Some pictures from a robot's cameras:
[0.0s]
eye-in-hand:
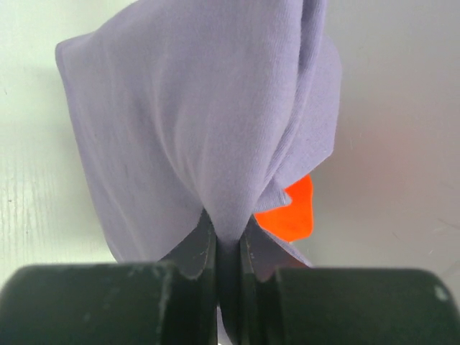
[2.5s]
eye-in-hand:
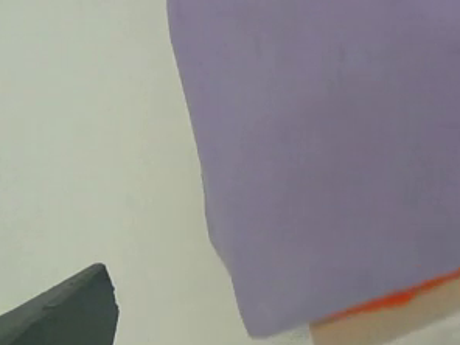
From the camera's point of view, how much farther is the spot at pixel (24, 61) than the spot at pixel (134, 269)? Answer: about 132 mm
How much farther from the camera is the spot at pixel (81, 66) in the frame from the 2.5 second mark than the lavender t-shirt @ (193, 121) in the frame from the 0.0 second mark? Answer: 425 mm
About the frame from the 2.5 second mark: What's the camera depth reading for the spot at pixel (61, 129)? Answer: about 552 mm
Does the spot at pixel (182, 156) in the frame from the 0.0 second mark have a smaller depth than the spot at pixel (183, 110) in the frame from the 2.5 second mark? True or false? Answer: true
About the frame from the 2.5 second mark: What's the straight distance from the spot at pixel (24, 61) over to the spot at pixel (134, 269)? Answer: about 256 mm
